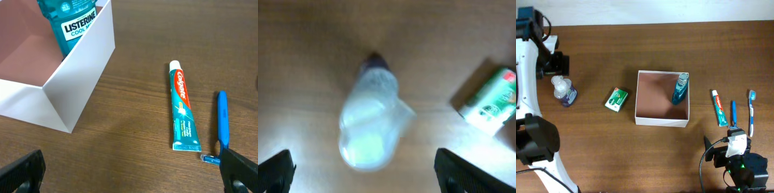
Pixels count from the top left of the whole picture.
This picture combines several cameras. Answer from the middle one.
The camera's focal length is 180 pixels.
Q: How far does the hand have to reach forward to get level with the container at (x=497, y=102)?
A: 142 millimetres from the fingertips.
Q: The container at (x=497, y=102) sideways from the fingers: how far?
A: Approximately 182 millimetres right.
